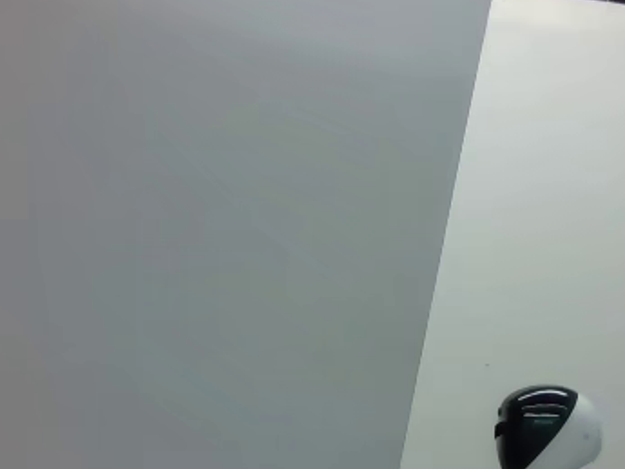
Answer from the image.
### What's the depth to pixel x=241, y=285?
A: 0.230m
B: 0.822m
C: 0.435m
D: 1.553m
B

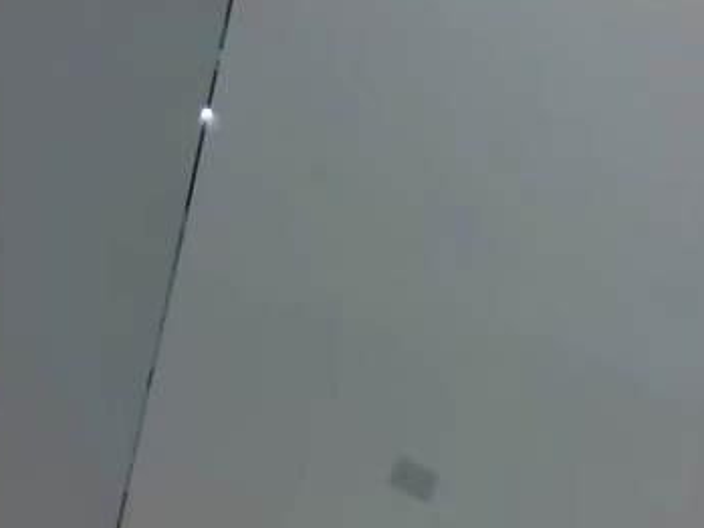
### What's the depth to pixel x=259, y=55?
A: 0.452m
B: 0.891m
C: 1.753m
D: 3.452m
B

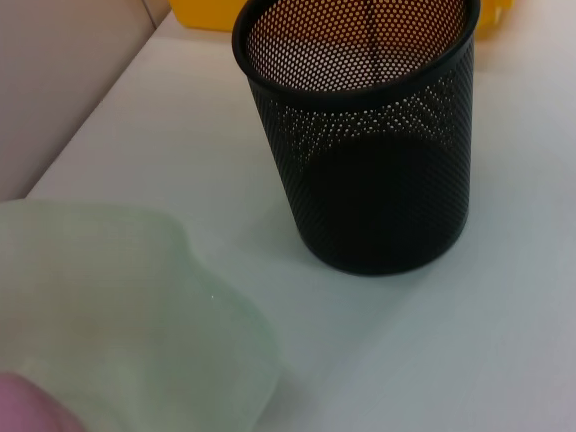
### What's the depth to pixel x=126, y=135?
A: 0.646m
B: 0.356m
C: 1.173m
B

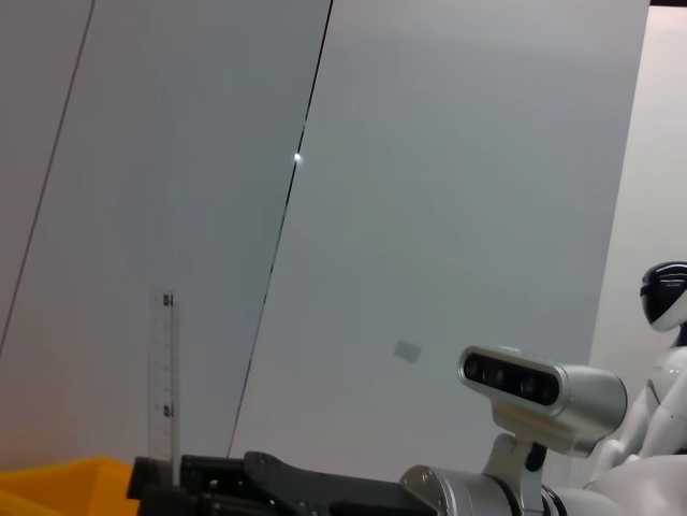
### What's the depth to pixel x=539, y=238?
A: 0.772m
B: 0.456m
A

